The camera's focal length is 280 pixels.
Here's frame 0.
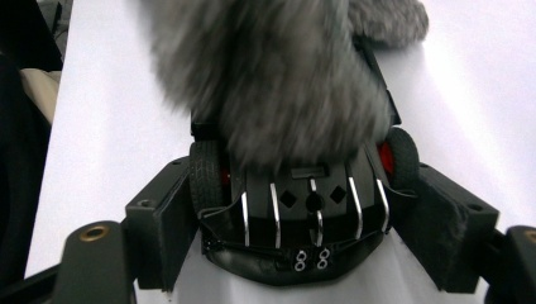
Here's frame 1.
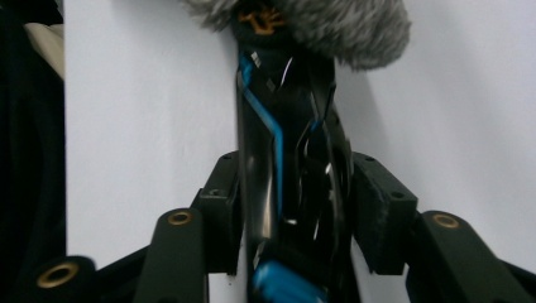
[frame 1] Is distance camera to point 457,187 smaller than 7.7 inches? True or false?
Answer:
true
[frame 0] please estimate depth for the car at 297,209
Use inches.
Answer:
2.7
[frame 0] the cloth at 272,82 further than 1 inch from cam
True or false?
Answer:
true
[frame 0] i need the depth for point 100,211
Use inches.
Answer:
4.1
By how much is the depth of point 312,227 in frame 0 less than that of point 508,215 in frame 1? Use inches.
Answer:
2.2
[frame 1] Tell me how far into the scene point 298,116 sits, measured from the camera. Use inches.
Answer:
3.0
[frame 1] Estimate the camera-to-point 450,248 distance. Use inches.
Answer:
2.2
